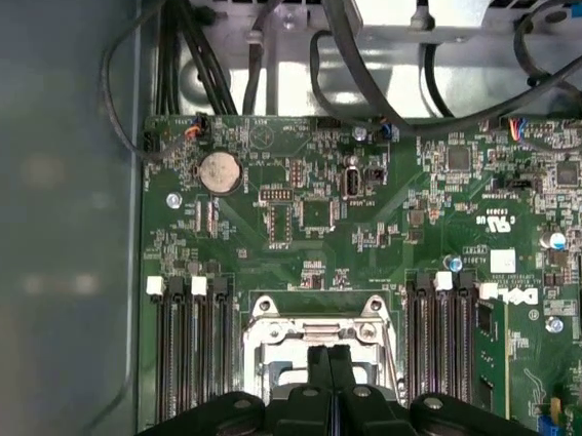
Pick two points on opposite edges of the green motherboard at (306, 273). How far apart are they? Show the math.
Physical size ~ 22.8 cm
Edge pixels: (142, 272), (581, 277)
Apparent size = sqrt((581 - 142)**2 + (277 - 272)**2) = 439 px
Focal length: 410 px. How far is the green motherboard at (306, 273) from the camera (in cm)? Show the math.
Depth = focal length * physical size / apparent size = 410 * 22.8 / 439 = 21.3 cm
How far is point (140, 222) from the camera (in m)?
0.207
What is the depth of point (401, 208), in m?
0.211
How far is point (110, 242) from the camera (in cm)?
18.0
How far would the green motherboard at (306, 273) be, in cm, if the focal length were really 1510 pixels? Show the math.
Depth = focal length * physical size / apparent size = 1510 * 22.8 / 439 = 78.4 cm
